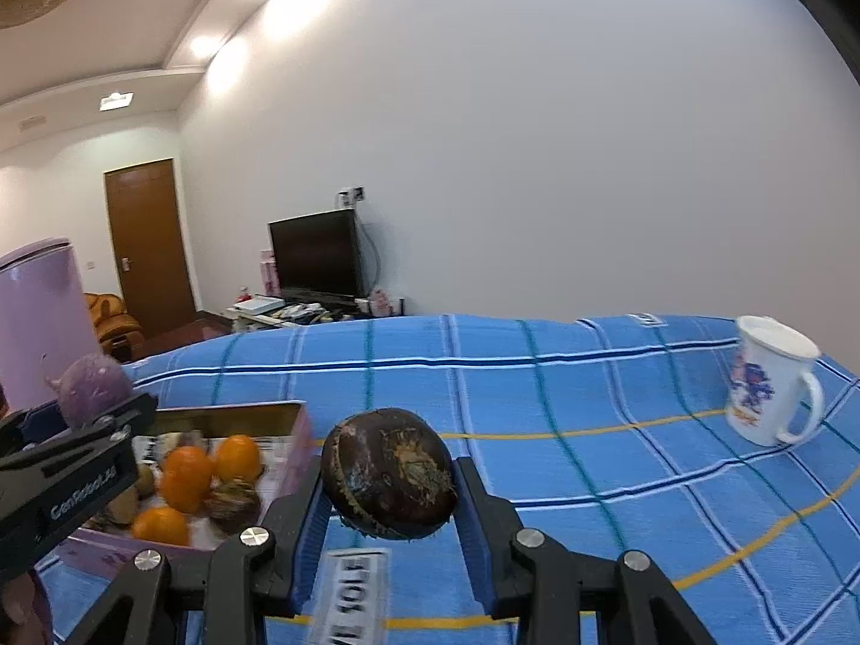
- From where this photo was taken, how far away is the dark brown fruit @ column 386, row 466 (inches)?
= 4
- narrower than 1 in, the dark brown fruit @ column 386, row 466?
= no
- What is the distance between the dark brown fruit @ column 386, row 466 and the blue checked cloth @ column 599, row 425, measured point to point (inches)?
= 10
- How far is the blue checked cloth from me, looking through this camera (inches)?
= 11
